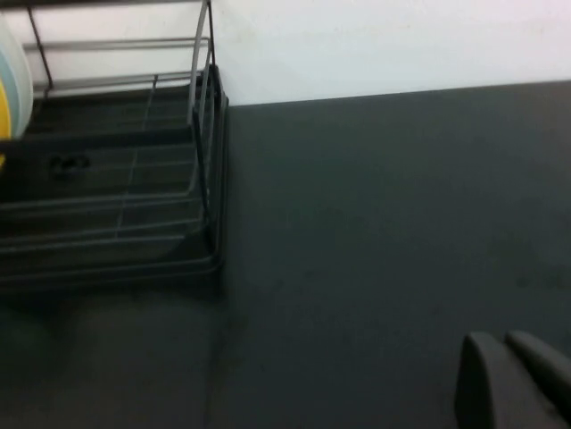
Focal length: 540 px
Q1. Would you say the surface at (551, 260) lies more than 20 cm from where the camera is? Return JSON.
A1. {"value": true}

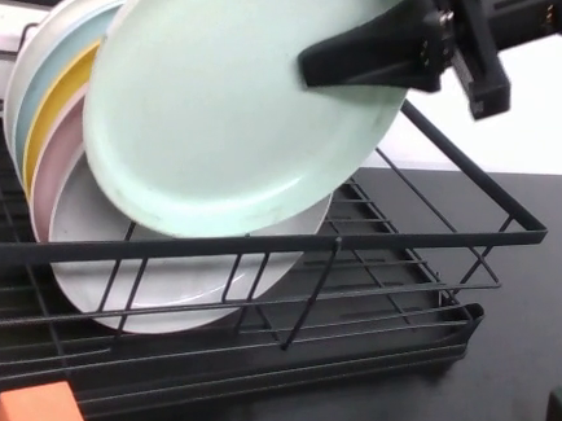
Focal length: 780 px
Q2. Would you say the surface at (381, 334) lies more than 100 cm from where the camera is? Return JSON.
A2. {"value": false}

